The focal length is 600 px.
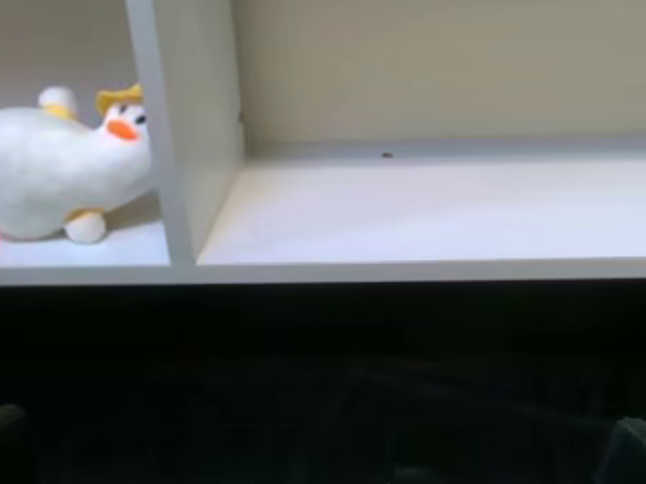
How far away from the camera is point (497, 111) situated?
45.9 centimetres

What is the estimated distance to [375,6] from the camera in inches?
16.67

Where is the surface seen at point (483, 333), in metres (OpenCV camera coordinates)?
(0.102, 0.058, 0.380)

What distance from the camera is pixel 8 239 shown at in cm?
34.4

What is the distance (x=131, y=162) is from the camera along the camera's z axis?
32.1cm

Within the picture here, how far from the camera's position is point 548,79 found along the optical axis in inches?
17.58

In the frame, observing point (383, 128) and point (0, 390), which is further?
point (383, 128)

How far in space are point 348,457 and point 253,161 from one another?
0.232 metres

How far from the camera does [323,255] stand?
317mm

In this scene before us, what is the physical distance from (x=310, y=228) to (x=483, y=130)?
0.195 m

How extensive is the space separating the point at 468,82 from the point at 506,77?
0.028 m

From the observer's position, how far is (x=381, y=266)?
311 millimetres

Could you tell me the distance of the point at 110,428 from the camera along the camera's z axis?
330 mm

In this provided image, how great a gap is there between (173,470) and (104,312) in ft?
0.535

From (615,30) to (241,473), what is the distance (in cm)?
39.3

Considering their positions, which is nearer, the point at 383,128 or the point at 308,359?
the point at 308,359

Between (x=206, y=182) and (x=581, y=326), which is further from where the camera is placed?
(x=581, y=326)

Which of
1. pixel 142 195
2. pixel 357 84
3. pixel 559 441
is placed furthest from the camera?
pixel 357 84

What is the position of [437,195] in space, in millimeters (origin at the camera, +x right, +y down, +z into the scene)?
(74, -30, 384)

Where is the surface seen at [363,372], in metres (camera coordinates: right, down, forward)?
(0.024, 0.078, 0.358)

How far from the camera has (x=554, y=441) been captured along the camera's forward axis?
1.001 feet

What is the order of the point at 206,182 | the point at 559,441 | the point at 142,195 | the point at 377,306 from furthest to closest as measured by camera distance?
the point at 377,306 > the point at 142,195 > the point at 206,182 > the point at 559,441

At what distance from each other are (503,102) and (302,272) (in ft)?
0.784
